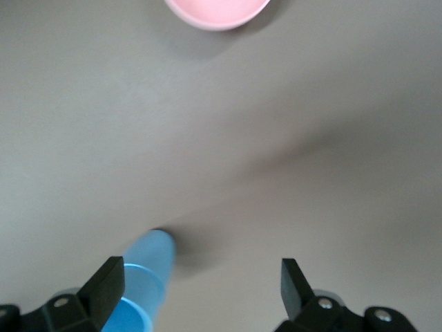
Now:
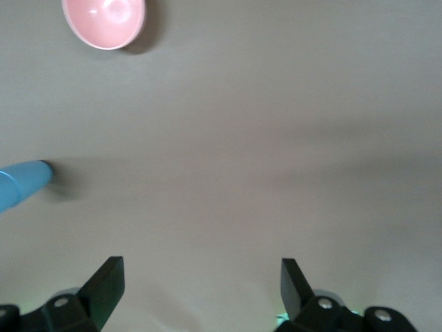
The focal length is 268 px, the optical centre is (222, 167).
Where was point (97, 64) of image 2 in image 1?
[203, 68]
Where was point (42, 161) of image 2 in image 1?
[158, 229]
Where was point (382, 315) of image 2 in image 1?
on the gripper
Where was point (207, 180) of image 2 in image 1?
[400, 178]
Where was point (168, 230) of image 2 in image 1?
[351, 268]
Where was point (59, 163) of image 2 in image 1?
[175, 226]
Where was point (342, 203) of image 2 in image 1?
out of view
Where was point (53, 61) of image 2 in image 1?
[141, 87]
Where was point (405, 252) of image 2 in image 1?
out of view
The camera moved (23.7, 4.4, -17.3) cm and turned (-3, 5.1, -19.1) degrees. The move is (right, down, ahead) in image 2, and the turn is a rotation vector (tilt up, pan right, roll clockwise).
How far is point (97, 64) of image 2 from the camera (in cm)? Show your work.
Match in image 1: (203, 68)
Lens distortion: small
Without the rotation = (203, 68) rotated by (3, -5.1, 19.1) degrees = (215, 47)
Parallax in x = 215 - 97 = 118 px
Pixels from centre = 215 - 222 = -7 px
Depth = (focal length × move right - pixels from centre × move ahead) / parallax = (268 × 23.7 - (-7) × (-17.3)) / 118 = (6351.6 - 121.1) / 118 = 6230.5 / 118 = 52.8 cm
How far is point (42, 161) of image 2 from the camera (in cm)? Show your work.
Match in image 1: (158, 229)
Lens distortion: small
Without the rotation = (158, 229) rotated by (3, -5.1, 19.1) degrees = (118, 187)
Parallax in x = 118 - 42 = 76 px
Pixels from centre = 118 - 222 = -104 px
Depth = (focal length × move right - pixels from centre × move ahead) / parallax = (268 × 23.7 - (-104) × (-17.3)) / 76 = (6351.6 - 1799.2) / 76 = 4552.4 / 76 = 59.9 cm
